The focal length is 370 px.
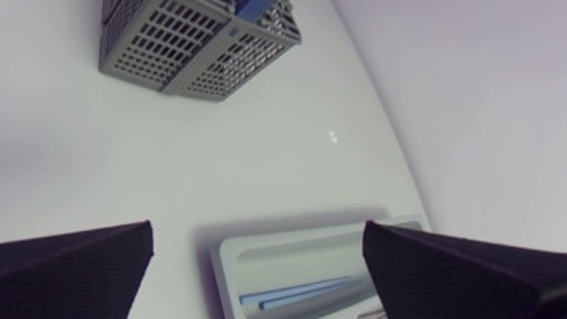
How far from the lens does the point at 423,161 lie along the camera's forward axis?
0.721 metres

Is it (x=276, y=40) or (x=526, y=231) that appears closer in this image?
(x=276, y=40)

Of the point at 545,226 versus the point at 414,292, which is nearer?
the point at 414,292

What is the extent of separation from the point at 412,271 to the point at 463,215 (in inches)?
26.50

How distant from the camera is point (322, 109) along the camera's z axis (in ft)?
1.824

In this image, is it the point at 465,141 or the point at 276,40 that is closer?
the point at 276,40

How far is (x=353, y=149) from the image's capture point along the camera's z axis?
1.874 feet

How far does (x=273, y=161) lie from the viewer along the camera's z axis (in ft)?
1.354

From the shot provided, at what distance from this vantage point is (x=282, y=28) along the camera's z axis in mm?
305

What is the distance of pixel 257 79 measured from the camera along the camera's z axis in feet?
1.513

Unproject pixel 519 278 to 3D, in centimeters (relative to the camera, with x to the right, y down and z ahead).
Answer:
(3.7, 1.9, 4.6)

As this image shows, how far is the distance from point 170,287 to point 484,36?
2.318ft

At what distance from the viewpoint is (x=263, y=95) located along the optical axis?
0.457 metres

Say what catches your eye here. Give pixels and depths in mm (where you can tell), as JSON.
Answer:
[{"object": "organizer", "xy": [244, 266]}, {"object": "basket", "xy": [193, 4], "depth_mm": 238}]

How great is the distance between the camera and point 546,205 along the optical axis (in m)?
0.545

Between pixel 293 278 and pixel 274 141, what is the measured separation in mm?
161

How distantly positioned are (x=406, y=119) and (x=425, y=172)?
12.1cm

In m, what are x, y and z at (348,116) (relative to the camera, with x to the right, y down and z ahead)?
(0.111, -0.073, 0.614)
